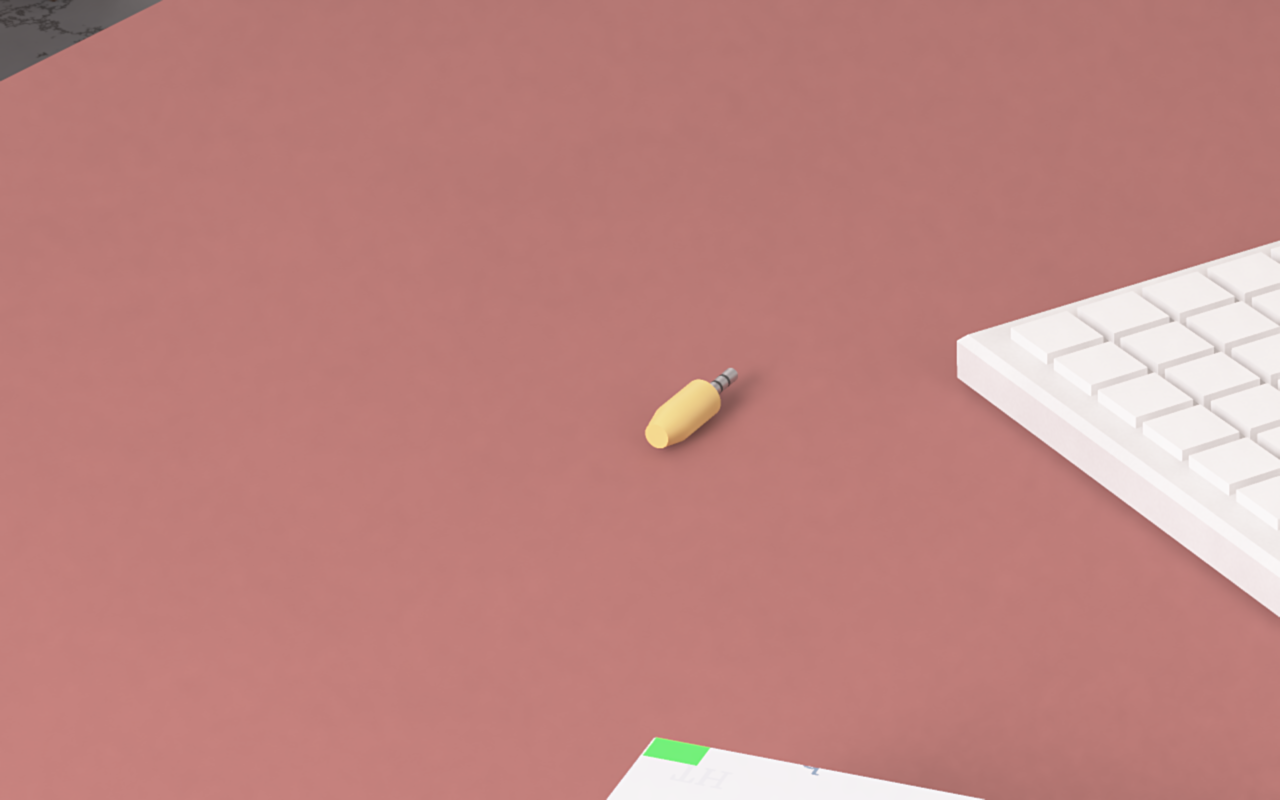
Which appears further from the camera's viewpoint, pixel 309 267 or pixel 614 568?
pixel 309 267

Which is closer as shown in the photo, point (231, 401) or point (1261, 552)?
point (1261, 552)

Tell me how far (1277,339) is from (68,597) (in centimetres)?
29.3

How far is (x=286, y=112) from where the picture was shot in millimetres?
1371

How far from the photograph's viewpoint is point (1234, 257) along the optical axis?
4.060 ft

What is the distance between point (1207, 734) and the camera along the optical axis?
107.0cm

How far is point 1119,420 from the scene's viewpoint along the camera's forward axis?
1.166 meters

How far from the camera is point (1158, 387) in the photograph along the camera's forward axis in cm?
117.3

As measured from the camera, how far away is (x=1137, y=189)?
130.5cm

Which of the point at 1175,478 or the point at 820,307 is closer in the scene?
the point at 1175,478

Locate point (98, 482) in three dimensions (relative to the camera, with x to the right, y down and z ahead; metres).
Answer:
(-0.129, 0.020, 1.191)

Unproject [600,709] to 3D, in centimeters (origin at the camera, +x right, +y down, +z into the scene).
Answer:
(-0.9, 6.8, 109.0)

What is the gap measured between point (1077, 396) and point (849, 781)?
21.4cm

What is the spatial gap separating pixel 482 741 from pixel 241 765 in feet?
0.171

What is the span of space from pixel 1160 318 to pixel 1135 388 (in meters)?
0.036

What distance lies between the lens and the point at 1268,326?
1.198 m

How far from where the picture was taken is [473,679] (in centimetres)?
110.4
